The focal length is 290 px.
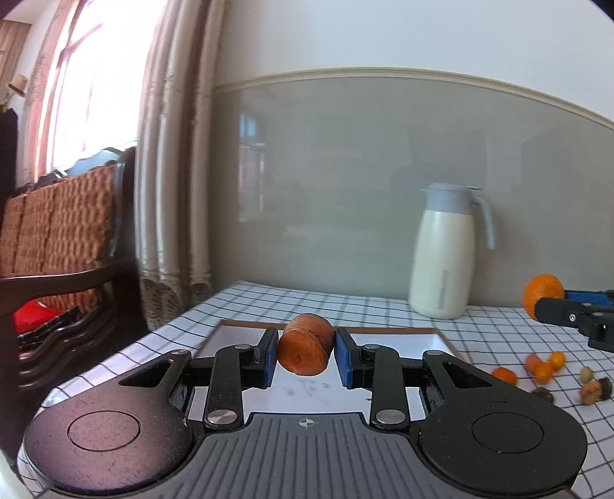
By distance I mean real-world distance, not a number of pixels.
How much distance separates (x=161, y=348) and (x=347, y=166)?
55.3 centimetres

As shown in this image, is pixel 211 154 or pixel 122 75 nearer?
pixel 211 154

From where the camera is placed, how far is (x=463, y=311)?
1.808ft

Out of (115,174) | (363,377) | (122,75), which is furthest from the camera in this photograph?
(122,75)

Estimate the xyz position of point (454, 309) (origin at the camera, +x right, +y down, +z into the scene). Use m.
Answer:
(0.305, 0.092, 0.535)

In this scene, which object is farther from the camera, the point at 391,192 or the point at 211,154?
the point at 211,154

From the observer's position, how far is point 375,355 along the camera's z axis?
0.330ft

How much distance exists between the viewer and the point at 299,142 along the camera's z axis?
0.673 meters

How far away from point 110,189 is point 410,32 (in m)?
0.957

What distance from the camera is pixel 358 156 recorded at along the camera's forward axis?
64.3cm

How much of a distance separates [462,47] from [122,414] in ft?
2.892

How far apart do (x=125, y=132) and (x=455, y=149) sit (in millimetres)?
1226

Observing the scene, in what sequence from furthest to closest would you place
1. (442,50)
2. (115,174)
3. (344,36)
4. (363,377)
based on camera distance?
(115,174), (344,36), (442,50), (363,377)

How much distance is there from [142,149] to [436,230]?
0.736 meters

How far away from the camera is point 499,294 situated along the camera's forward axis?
607 mm

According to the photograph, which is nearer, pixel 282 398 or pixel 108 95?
pixel 282 398

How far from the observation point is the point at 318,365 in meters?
0.130

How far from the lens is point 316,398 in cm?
31.6

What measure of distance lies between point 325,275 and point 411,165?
34.5 centimetres

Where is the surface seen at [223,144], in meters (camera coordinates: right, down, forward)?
(-0.233, -0.335, 0.726)

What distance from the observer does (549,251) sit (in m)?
0.546

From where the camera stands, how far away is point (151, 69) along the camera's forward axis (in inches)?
23.00

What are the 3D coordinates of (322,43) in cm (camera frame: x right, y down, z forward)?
(4.2, -59.9, 60.4)
